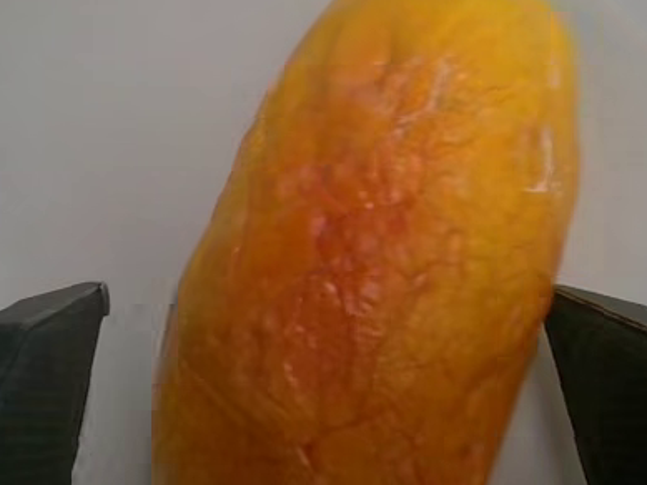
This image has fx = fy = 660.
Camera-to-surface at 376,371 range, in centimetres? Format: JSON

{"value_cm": 6.9}

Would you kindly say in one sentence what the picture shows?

The picture shows a close-up of a glossy, wrinkled yellow-orange object that looks like a fruit, between two dark gripper jaws against a pale grey background.

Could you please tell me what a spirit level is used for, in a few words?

Checking that surfaces are level

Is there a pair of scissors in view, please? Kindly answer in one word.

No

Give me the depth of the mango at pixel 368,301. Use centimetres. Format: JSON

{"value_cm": 7.0}

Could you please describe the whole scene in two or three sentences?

A large, elongated yellow-orange object with wrinkled, shiny skin, resembling a ripe fruit, fills the middle of the view. Dark gripper jaws are visible at the left and right edges. The background is a plain, pale grey surface.

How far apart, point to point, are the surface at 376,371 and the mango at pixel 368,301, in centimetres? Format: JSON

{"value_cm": 0.7}

